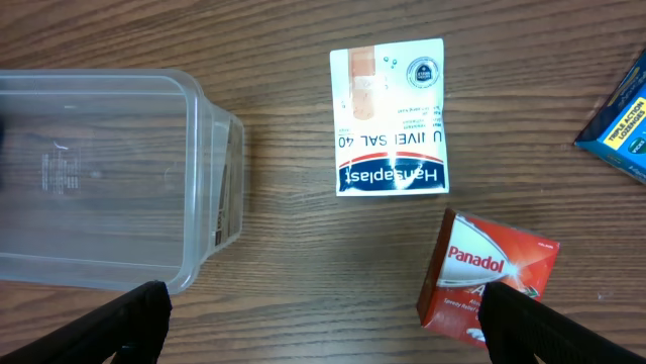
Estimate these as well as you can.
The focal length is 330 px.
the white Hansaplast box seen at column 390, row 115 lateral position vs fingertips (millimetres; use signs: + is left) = -48
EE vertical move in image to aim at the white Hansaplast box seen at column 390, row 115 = up
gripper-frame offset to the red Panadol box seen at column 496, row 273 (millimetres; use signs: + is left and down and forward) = -122, 81, 108
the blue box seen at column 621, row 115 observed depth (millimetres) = 210
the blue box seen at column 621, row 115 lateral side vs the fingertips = right
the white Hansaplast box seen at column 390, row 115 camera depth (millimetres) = 231
